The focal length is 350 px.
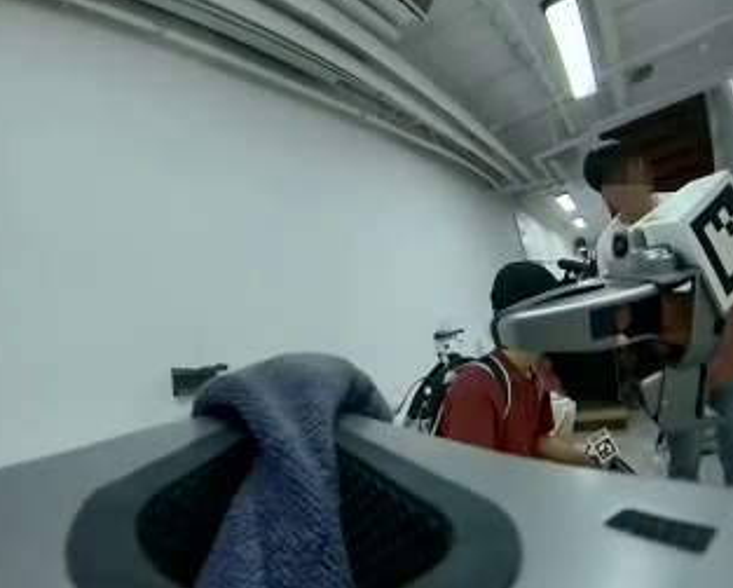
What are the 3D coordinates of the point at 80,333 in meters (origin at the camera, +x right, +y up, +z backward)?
(-0.806, -0.144, -0.813)

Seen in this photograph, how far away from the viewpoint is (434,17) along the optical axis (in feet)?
6.039

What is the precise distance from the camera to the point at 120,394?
886 millimetres

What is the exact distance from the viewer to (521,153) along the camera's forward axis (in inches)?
150.84

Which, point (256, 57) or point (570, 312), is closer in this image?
point (570, 312)

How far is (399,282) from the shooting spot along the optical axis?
2221mm

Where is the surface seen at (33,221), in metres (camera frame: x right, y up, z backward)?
(-0.949, 0.184, -0.722)

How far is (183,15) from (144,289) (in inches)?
48.24

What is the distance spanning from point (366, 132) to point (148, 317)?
6.271ft

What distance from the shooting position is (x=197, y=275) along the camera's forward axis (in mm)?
1157

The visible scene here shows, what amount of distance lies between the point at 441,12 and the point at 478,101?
119.4cm

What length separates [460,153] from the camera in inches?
127.09

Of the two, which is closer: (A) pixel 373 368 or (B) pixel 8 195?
(B) pixel 8 195

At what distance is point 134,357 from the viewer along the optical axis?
3.075ft

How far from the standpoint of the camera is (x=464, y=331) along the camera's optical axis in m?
2.631

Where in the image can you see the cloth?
(289, 518)

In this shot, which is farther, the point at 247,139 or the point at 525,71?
the point at 525,71

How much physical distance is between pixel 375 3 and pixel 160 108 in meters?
1.167
